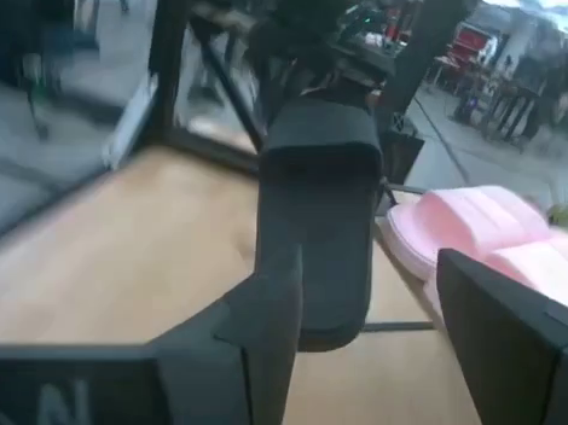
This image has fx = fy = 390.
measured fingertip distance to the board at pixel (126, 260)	37.5 cm
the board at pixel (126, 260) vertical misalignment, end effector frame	down: 14.0 cm
